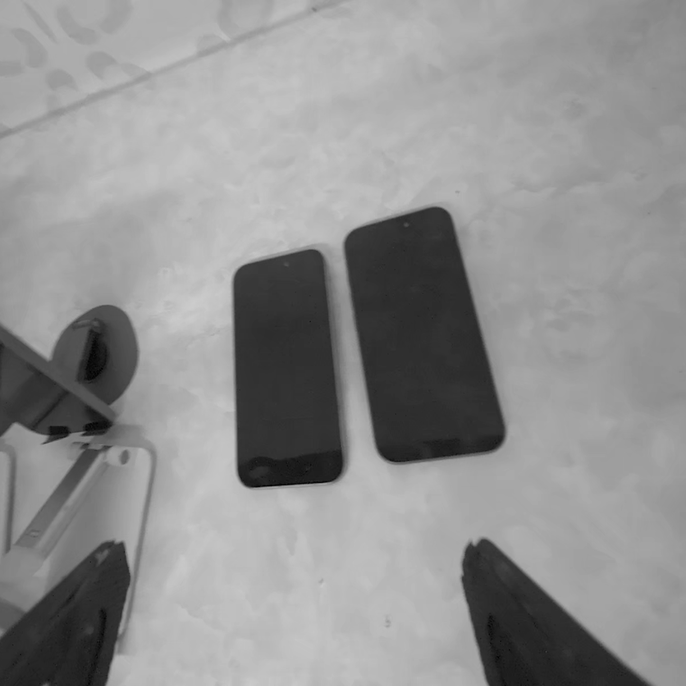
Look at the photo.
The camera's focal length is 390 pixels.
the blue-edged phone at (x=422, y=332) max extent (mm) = 146
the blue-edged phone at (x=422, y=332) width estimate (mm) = 70
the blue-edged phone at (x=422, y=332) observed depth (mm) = 234
